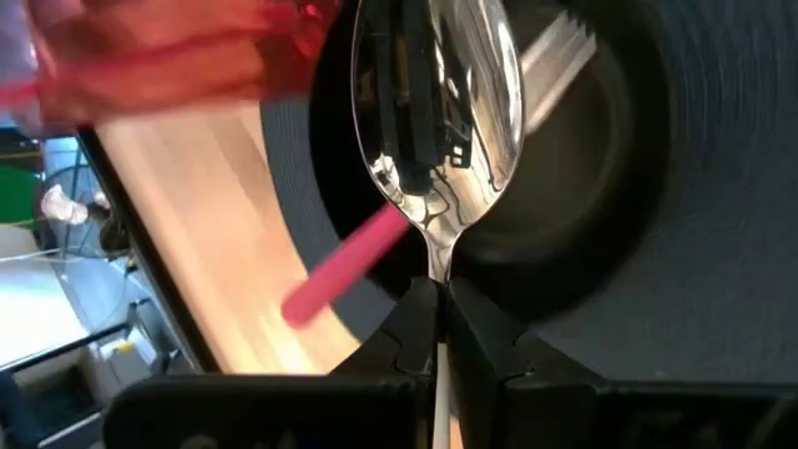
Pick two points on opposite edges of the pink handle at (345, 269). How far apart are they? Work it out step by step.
Real size ≈ 1.9 cm
Endpoints: (331, 254), (357, 281)
Apparent size = √((357 − 331)² + (281 − 254)²) = 37 px
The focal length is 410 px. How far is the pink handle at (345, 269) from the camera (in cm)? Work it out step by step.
Depth = focal length × real size / apparent size = 410 × 1.9 / 37 = 21.1 cm
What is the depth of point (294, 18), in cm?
20.6
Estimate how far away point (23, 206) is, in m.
2.615
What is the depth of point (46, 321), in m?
3.631
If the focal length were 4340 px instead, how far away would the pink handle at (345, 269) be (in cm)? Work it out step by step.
Depth = focal length × real size / apparent size = 4340 × 1.9 / 37 = 222.9 cm
